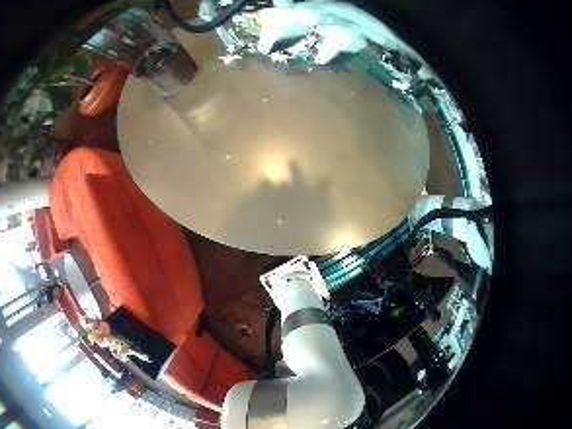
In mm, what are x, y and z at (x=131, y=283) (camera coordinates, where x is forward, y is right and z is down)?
(340, -641, 290)

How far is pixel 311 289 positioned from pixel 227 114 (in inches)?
15.49

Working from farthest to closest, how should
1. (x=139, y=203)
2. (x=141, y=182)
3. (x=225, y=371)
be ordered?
1. (x=225, y=371)
2. (x=139, y=203)
3. (x=141, y=182)

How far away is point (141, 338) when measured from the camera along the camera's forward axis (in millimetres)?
266

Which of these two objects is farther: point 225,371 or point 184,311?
point 225,371

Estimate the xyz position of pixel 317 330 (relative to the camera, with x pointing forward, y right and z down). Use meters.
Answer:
(0.182, 0.060, 0.164)

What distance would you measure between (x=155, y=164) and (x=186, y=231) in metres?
0.812

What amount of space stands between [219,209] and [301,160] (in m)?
0.172

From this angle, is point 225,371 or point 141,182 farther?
point 225,371

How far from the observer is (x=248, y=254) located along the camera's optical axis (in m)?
0.944

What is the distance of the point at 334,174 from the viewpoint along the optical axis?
0.905ft

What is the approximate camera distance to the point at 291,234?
27.4 cm

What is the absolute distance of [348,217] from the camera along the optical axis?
28.6 centimetres

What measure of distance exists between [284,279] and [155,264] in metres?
0.672

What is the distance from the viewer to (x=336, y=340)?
0.573ft

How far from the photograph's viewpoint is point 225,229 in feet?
0.839

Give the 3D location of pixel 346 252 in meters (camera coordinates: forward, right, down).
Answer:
(0.368, 0.156, 0.089)

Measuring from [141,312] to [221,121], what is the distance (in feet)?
2.692

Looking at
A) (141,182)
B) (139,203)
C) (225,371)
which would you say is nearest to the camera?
(141,182)

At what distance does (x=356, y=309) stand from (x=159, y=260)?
90.7 cm

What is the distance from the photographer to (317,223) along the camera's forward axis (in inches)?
10.95

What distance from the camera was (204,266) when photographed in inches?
35.65

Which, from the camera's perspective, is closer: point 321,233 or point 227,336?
point 321,233
